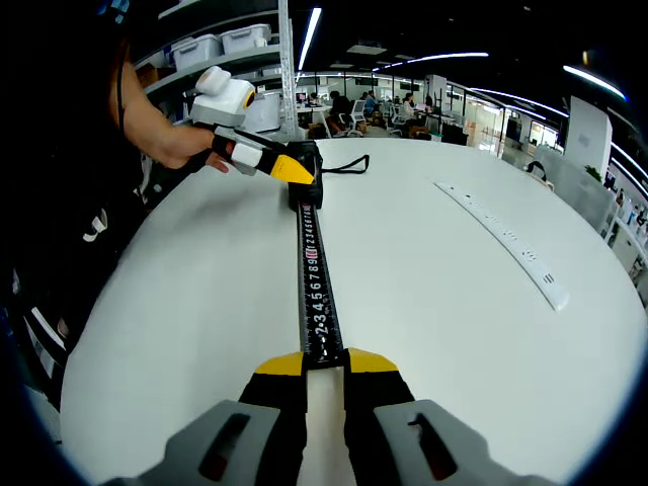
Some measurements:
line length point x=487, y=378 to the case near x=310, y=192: 26.2 cm
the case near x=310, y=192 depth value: 25.6 cm
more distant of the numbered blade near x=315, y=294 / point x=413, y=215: point x=413, y=215
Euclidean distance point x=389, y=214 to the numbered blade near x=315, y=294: 15.8 cm
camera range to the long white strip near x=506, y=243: 20.6 cm
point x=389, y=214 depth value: 26.1 cm
